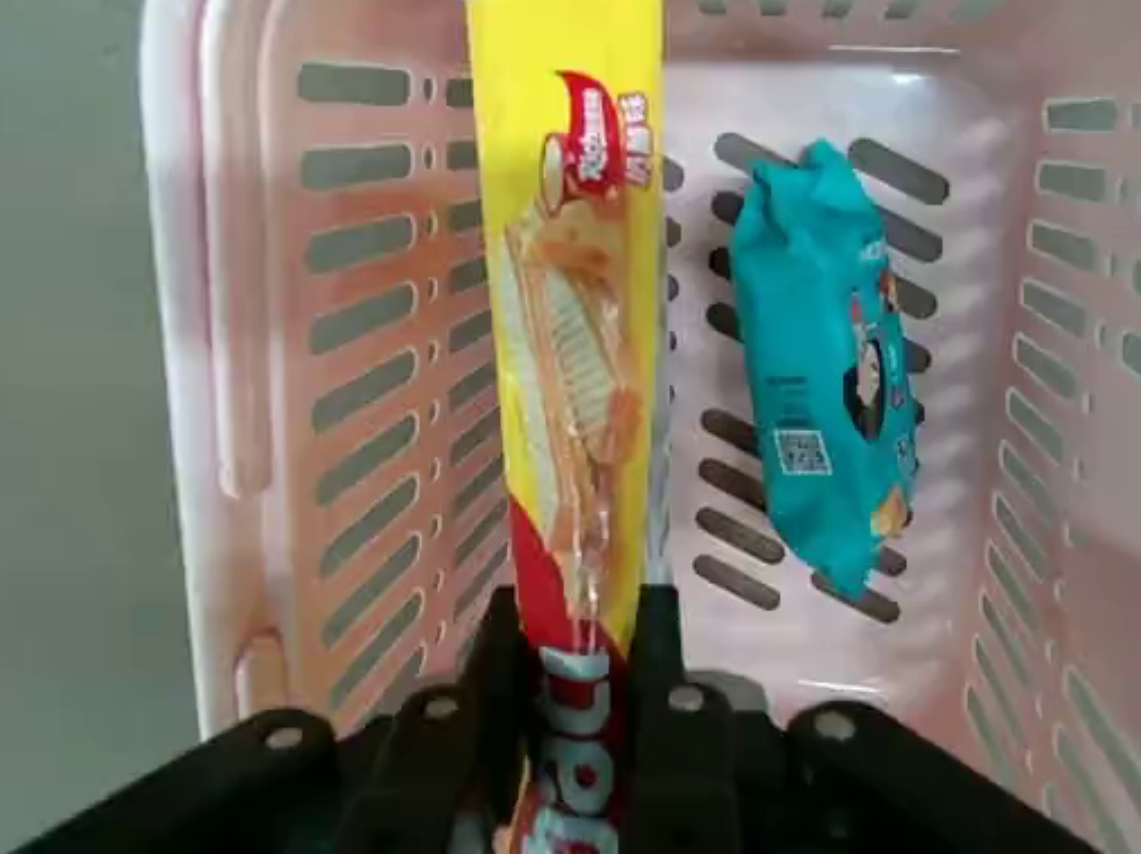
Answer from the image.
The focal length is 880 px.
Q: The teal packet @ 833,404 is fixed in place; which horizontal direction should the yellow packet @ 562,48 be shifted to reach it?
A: right
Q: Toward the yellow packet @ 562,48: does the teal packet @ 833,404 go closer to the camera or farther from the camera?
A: closer
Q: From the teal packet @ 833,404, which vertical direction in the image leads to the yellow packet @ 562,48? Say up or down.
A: up
